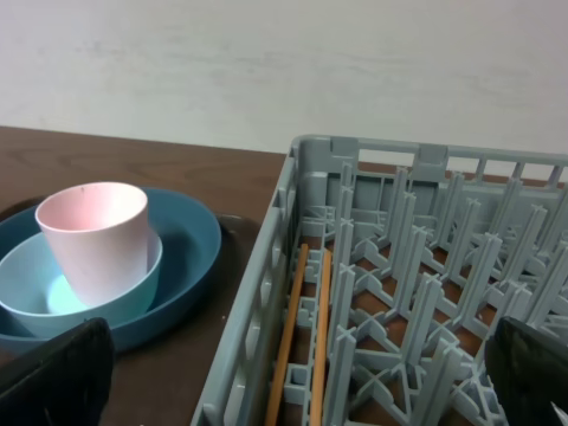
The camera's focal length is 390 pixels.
What lateral direction should the gripper take to retreat from the light-blue bowl at x=31, y=290?
right

Which vertical direction in the frame gets the pink cup at x=91, y=218 over to the light-blue bowl at x=31, y=290?
down

Would a rightward motion of the gripper carry it toward the pink cup at x=91, y=218? Reply YES or NO.
NO

